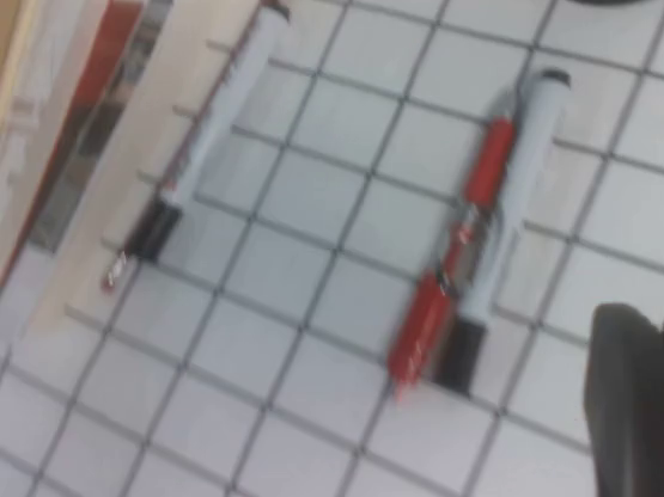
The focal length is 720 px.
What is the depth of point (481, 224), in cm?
31.5
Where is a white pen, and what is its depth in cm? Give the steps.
Location: (543, 103)
Edge pixels: (447, 387), (555, 70)
Size in the image = sqrt((555 - 447)^2 + (387 - 70)^2) = 335 px
True size ≈ 14.8 cm
Depth = focal length * true size / size in the image = 720 * 14.8 / 335 = 31.8 cm
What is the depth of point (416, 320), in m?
0.311
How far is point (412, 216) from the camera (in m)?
0.333
